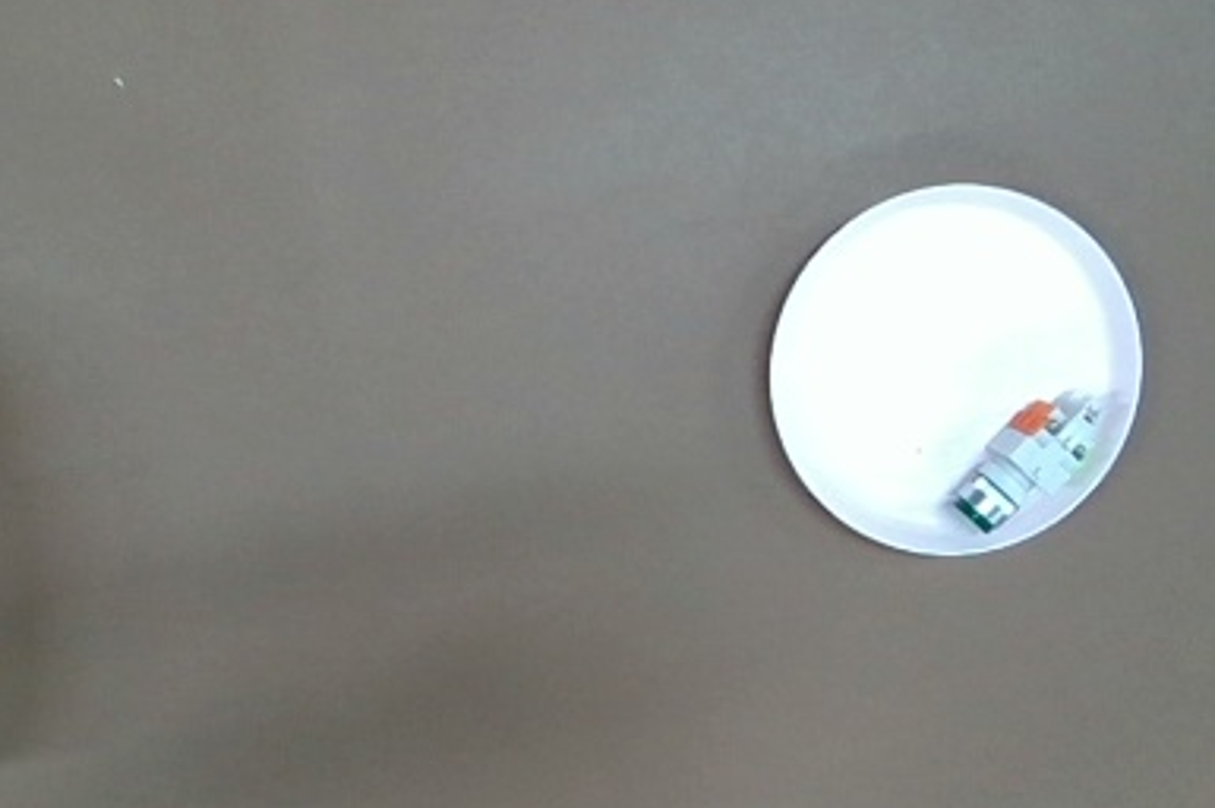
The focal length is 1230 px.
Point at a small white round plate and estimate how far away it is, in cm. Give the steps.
Position in the image: (885, 336)
Edge pixels: (820, 505), (1090, 234)
Apparent span = sqrt((1090 - 820)**2 + (505 - 234)**2) = 383 px
True span ~ 18.8 cm
Distance from the camera = focal length * true span / apparent span = 1230 * 18.8 / 383 = 60.4 cm
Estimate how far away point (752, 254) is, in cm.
61.6
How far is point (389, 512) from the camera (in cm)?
63.8
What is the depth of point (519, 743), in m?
0.655
